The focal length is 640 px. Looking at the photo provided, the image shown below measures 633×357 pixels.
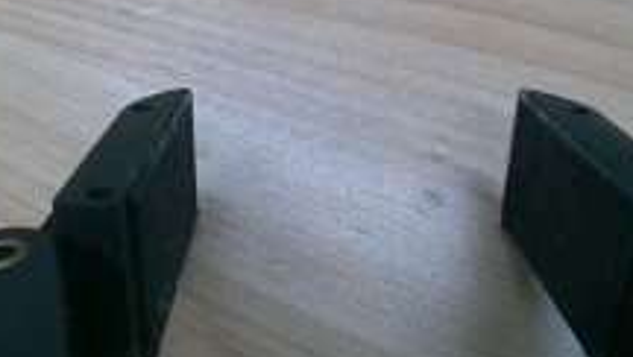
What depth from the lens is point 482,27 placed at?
125 millimetres

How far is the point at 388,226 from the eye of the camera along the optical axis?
108 mm

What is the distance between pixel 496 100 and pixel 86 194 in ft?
0.260

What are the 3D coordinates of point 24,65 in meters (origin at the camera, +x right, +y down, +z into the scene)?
(-0.057, -0.022, 0.120)

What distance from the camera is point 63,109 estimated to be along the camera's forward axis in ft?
0.382

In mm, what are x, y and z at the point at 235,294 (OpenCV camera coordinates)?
(-13, 18, 103)

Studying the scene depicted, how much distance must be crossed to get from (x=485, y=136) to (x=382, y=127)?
0.018m

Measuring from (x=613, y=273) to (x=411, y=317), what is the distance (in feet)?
0.125

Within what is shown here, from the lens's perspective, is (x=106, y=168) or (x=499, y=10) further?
(x=499, y=10)

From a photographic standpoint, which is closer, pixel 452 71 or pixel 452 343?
pixel 452 343

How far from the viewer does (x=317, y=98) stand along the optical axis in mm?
118

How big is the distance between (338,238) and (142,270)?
0.145ft

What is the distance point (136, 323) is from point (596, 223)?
52 millimetres

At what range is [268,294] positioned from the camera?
103 mm

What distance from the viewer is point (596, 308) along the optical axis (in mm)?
73

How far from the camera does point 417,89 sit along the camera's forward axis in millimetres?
119

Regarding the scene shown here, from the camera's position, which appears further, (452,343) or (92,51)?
(92,51)

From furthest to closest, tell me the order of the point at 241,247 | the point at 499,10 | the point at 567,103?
1. the point at 499,10
2. the point at 241,247
3. the point at 567,103

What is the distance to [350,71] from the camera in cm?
12.1

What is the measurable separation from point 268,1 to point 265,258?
0.177 feet

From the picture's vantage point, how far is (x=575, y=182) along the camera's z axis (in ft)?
0.251

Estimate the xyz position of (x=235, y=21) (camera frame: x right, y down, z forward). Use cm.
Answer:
(-1.6, -3.2, 12.5)

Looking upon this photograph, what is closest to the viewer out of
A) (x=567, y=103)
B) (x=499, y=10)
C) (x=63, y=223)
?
(x=63, y=223)
